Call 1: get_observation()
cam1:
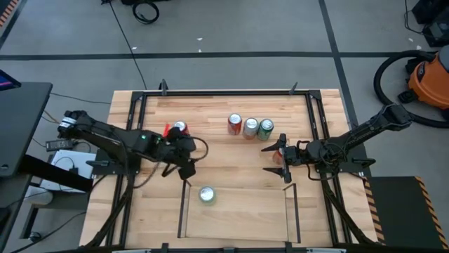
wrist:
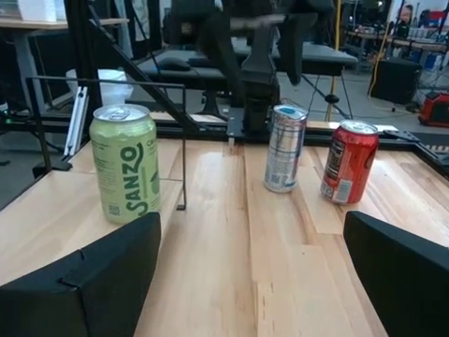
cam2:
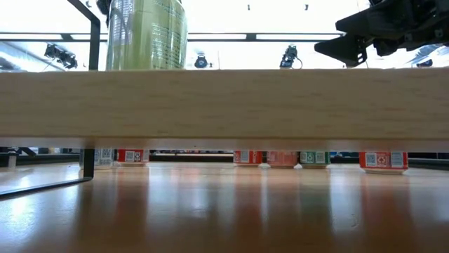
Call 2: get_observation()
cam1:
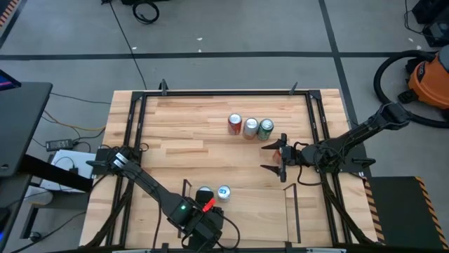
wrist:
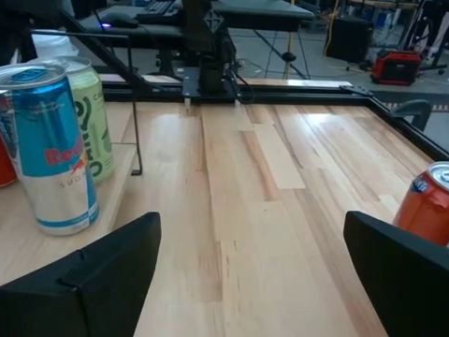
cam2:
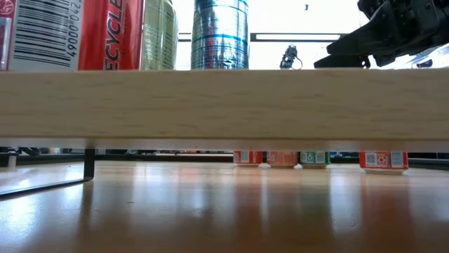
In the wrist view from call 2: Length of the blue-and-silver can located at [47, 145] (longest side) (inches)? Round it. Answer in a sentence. I'd guess 5 inches.
